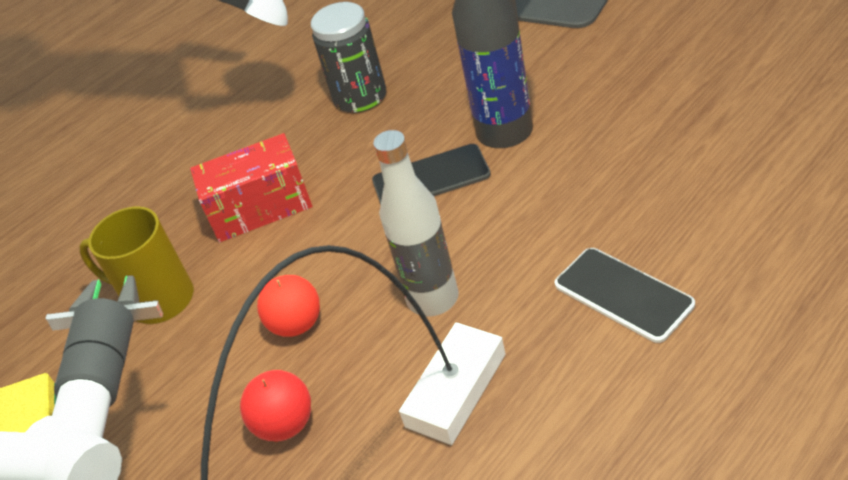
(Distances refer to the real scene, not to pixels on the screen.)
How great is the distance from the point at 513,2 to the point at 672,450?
54.0cm

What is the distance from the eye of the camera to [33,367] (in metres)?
1.167

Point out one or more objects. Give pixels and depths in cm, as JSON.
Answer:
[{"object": "jar", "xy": [348, 57], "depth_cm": 131.8}, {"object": "phone", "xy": [625, 294], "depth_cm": 106.5}]

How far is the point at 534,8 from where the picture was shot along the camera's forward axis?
1467 millimetres

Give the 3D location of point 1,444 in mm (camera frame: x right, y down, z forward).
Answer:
(-343, 166, 812)

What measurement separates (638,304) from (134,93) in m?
0.871

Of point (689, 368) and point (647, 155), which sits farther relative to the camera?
point (647, 155)

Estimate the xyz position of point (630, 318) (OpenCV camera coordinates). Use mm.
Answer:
(215, 82, 1042)

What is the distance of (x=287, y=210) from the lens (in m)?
1.258

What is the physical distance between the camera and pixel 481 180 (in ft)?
4.072

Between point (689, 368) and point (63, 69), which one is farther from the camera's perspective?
point (63, 69)

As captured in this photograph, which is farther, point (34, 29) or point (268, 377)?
point (34, 29)

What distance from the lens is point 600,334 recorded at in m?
1.045

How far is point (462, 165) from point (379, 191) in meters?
0.109

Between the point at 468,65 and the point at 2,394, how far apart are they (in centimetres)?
65.3

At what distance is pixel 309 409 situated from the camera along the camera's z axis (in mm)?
1011

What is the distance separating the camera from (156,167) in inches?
54.70

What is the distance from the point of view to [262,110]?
56.52 inches
